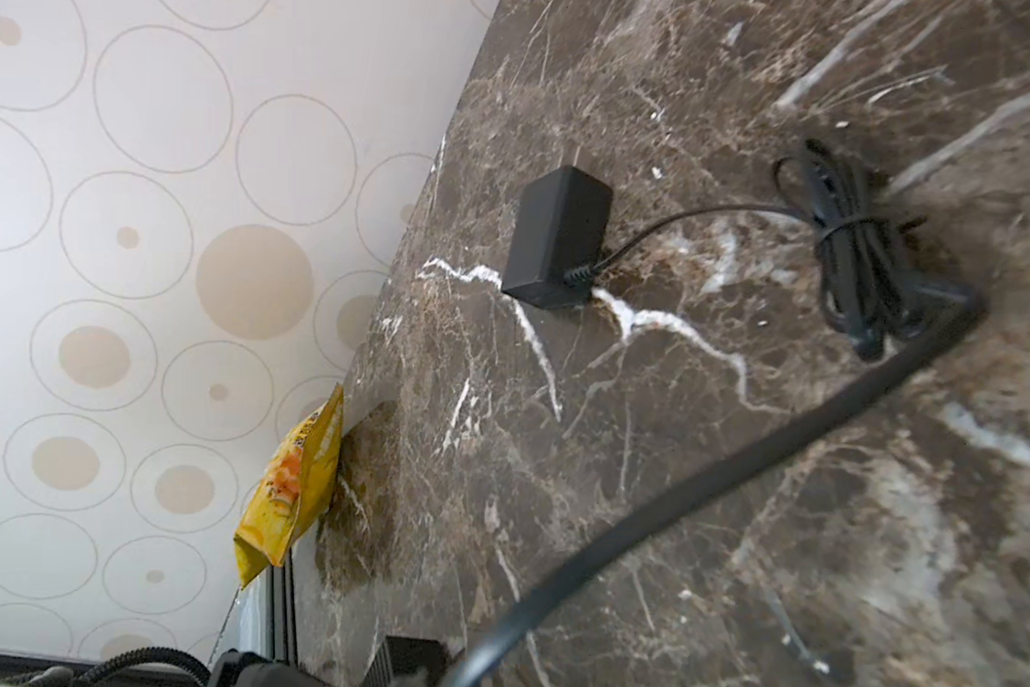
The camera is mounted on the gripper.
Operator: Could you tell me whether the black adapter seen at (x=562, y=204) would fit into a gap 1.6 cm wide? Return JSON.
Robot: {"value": false}
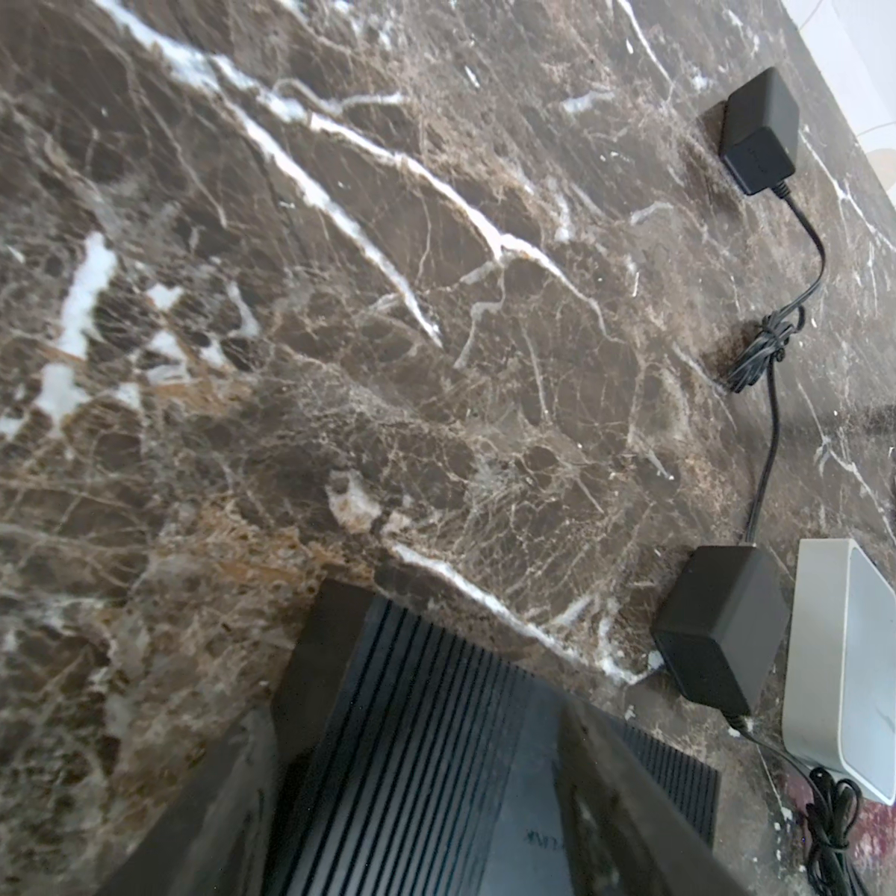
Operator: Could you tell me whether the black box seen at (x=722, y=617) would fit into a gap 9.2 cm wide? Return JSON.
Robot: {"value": true}
